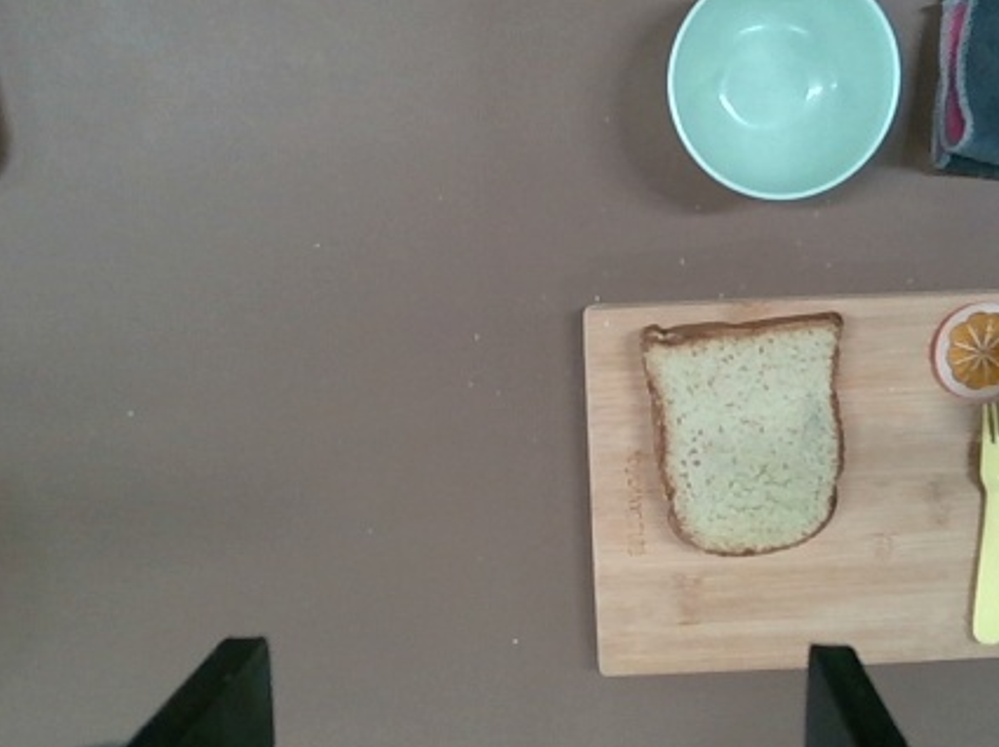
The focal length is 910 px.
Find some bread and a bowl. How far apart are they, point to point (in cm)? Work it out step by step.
Bread: pixel (739, 391), depth ≈ 52.7 cm
Bowl: pixel (786, 50), depth ≈ 49.5 cm
Difference in the image plane ≈ 18.9 cm
Depth difference = 52.7 − 49.5 = 3.2 cm
Straight-line distance = √(difference in the image plane² + depth difference²) = √(18.9² + 3.2²) = 19.2 cm
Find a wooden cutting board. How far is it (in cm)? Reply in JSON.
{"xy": [880, 583], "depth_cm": 56.9}
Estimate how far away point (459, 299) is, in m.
0.54
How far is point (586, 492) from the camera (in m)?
0.57
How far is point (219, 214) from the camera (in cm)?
52.5
